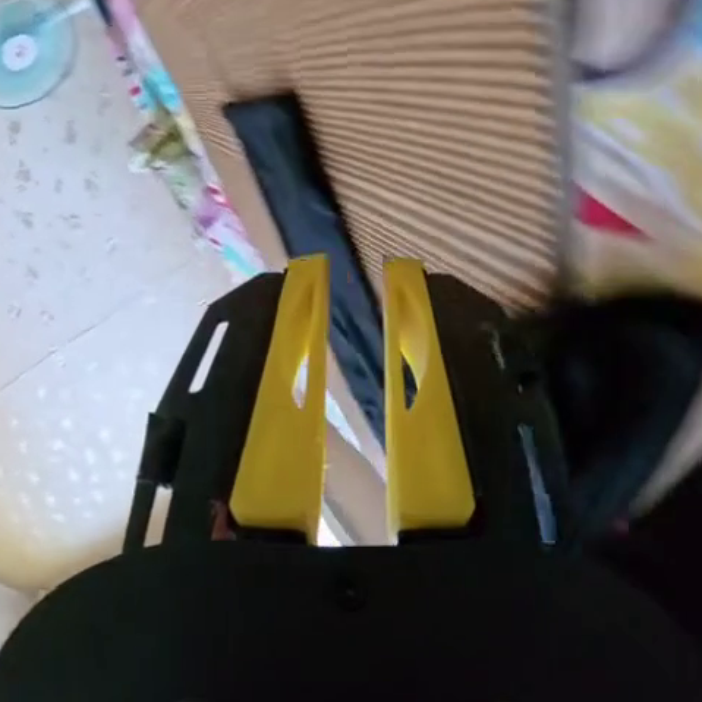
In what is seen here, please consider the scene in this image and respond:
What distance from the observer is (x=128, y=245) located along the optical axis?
129.8 centimetres

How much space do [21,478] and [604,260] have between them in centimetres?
221.4

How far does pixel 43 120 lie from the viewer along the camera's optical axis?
0.93 m

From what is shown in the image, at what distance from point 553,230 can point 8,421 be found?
1.97 m

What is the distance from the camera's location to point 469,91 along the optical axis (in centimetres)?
13.6

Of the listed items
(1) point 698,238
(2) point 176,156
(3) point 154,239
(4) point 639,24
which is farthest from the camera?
(3) point 154,239

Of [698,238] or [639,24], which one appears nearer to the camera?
[639,24]

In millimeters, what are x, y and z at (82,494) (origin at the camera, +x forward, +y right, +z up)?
(1724, -1289, -752)

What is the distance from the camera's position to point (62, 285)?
1240mm

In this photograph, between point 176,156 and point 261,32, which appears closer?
point 261,32

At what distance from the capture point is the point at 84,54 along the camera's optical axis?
2.862 feet

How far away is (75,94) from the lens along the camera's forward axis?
0.93m

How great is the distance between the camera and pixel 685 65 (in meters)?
0.07

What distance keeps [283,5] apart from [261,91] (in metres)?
0.12

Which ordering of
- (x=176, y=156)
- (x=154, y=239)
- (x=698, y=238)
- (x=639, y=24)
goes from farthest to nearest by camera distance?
(x=154, y=239) > (x=176, y=156) > (x=698, y=238) > (x=639, y=24)

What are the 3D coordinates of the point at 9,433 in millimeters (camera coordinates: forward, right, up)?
(1387, -1431, -416)

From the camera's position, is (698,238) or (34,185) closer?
(698,238)

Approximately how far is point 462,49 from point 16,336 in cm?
170.1

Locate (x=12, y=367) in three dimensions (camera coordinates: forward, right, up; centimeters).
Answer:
(127.6, -130.0, -12.2)

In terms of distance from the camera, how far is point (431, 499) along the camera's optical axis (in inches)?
2.67

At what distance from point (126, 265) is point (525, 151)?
1.50 m

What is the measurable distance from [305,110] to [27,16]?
1.05 m

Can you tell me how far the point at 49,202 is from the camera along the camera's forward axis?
1.08m
